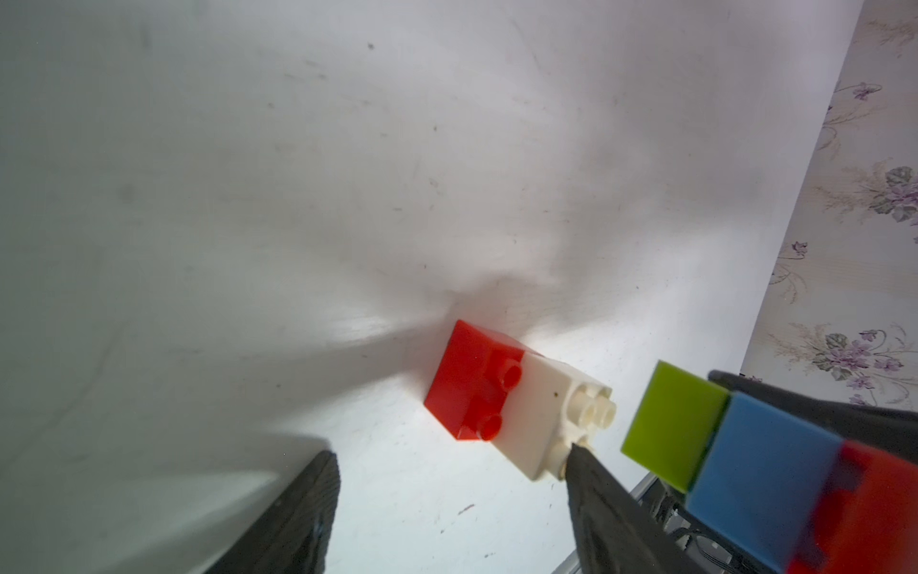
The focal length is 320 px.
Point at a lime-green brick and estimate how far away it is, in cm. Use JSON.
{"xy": [683, 403], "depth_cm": 10.0}
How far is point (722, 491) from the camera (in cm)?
8.8
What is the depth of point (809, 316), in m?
0.514
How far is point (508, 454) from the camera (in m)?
0.102
